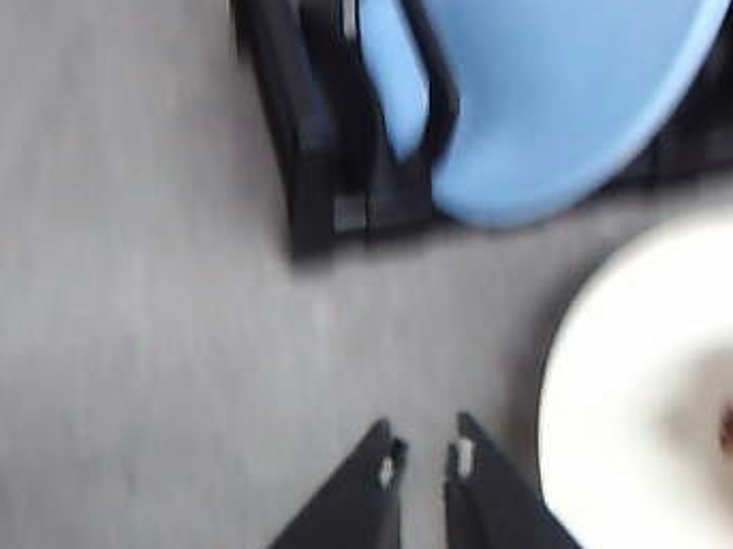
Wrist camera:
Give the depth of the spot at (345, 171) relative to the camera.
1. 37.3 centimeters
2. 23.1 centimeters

1.

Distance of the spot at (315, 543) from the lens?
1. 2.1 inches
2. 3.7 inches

2.

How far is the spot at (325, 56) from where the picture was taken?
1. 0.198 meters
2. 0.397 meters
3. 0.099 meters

2.

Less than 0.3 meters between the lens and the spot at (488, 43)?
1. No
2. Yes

1.

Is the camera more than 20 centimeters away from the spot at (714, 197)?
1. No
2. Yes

2.

